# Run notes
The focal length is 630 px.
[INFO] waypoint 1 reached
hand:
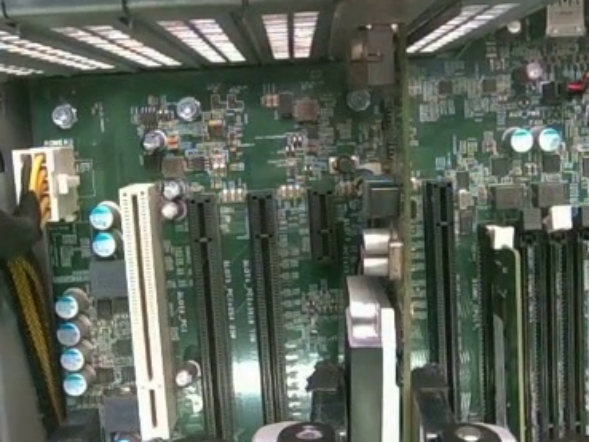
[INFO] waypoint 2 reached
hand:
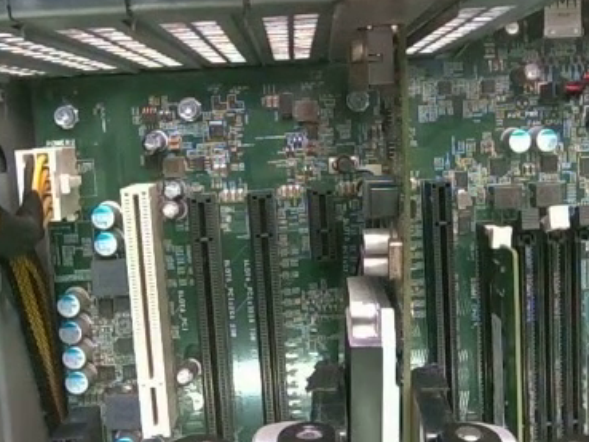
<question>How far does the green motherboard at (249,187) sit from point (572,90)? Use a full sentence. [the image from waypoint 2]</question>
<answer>From point (572,90) to the green motherboard at (249,187) it is 11.8 cm.</answer>
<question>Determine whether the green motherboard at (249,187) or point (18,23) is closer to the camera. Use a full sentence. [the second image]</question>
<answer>Of point (18,23) and the green motherboard at (249,187), the one nearer the lens is point (18,23).</answer>
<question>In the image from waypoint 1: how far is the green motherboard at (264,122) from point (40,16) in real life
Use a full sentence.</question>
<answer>From point (40,16) to the green motherboard at (264,122) it is 11.3 cm.</answer>
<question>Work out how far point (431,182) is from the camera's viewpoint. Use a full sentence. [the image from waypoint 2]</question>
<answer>The estimated depth of point (431,182) from the camera is 21.9 cm.</answer>
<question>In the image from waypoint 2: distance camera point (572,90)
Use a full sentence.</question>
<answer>Measured from the camera, point (572,90) is 20.9 cm away.</answer>
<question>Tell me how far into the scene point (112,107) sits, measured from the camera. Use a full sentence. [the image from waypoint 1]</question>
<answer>Looking through the camera, point (112,107) is about 22.0 cm away.</answer>
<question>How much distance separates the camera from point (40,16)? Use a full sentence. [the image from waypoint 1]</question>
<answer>By my estimate, point (40,16) is 11.3 cm from the camera.</answer>
